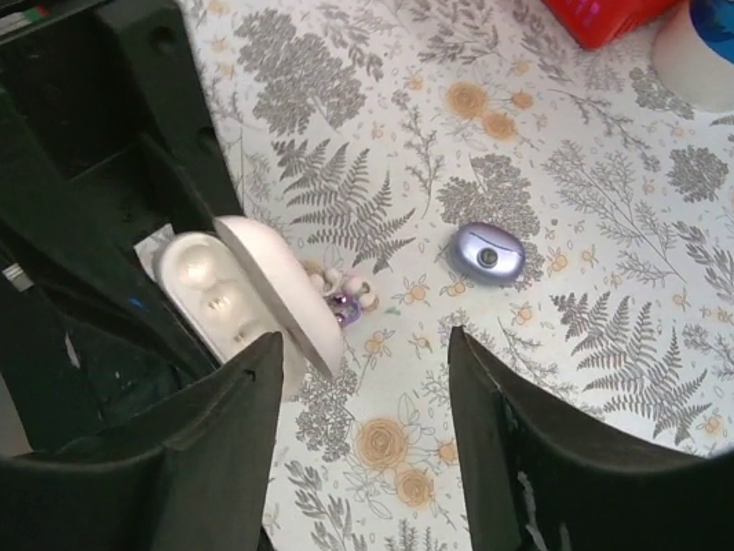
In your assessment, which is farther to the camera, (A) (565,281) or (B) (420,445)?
(A) (565,281)

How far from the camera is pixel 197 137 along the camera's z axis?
0.565ft

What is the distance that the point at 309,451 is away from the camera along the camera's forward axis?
42.7 cm

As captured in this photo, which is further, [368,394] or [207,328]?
[368,394]

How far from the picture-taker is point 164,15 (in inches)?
5.91

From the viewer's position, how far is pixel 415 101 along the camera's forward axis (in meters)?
0.519

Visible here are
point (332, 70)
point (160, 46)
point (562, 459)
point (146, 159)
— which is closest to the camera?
point (562, 459)

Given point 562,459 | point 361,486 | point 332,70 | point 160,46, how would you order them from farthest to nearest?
point 332,70, point 361,486, point 160,46, point 562,459

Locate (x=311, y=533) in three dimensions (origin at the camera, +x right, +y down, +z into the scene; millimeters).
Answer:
(-42, 197, 411)

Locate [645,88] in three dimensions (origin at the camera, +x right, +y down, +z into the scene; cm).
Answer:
(27.8, -18.6, 53.4)

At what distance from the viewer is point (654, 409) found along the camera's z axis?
0.447 m

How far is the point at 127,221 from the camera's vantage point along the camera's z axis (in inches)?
8.19

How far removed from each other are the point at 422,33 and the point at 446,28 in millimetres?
27

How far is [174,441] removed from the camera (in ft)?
0.245

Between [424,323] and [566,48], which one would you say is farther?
[566,48]

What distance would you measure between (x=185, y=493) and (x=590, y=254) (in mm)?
471

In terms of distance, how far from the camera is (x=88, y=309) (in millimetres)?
190

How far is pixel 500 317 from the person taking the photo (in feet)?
1.520

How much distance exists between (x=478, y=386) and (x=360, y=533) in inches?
13.92

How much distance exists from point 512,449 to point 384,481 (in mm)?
367

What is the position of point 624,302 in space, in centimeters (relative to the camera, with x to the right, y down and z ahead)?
(22.6, 2.4, 47.1)

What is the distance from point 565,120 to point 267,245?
1.431 feet

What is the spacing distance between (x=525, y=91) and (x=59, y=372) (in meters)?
0.488
